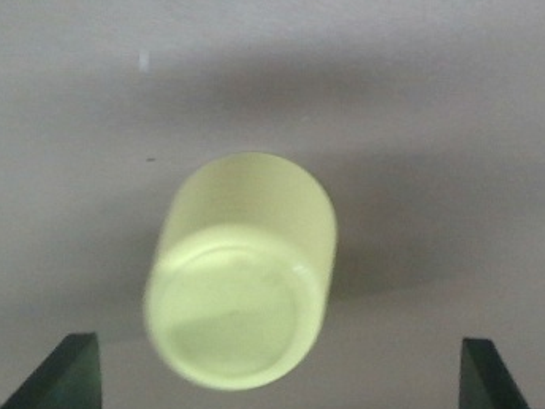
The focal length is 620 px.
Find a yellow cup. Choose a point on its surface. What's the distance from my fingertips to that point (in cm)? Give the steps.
Where the fingertips would meet: at (286, 352), depth ≈ 16.4 cm
Yellow cup: at (244, 260), depth ≈ 19.0 cm
Forward = object depth - fingertip depth = 19.0 - 16.4 = 2.6 cm
Right of the fingertips ≈ -1.5 cm
Down from the fingertips ≈ -1.9 cm
Distance = √(forward² + right² + down²) = √(2.6² + (-1.5)² + (-1.9)²) = 3.6 cm
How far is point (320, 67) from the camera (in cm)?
26.8
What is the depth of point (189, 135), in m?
0.27
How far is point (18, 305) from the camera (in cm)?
27.5
